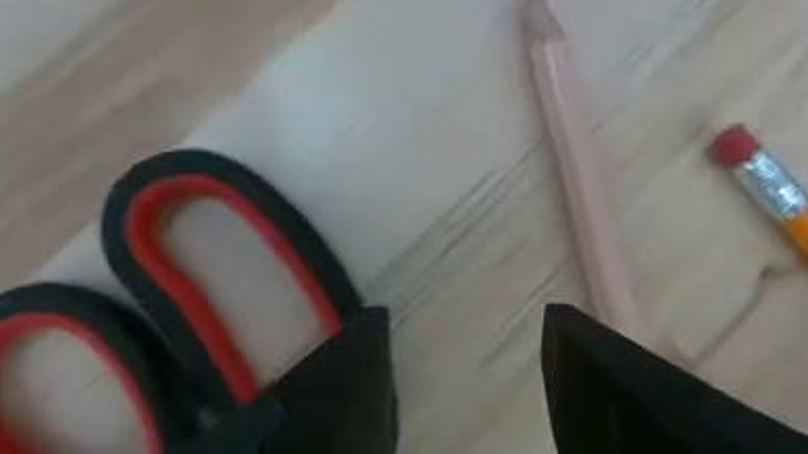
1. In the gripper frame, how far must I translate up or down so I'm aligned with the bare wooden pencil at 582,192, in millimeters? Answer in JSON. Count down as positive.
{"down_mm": -15}
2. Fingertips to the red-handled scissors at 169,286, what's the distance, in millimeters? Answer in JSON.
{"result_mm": 56}
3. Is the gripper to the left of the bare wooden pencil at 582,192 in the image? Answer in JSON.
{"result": true}
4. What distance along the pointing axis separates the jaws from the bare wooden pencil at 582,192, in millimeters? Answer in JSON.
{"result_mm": 29}
